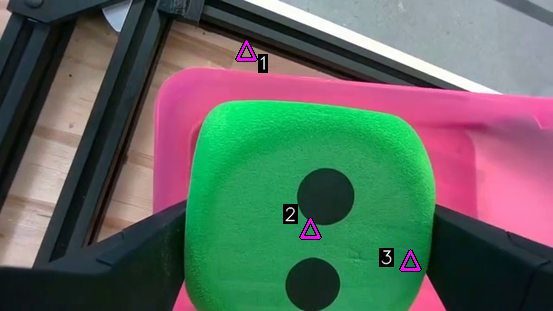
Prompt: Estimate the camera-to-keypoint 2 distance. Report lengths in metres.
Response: 0.085 m.

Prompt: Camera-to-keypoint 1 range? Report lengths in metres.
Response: 0.203 m.

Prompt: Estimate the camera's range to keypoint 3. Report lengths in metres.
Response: 0.087 m.

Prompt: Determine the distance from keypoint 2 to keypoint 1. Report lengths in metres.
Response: 0.158 m.

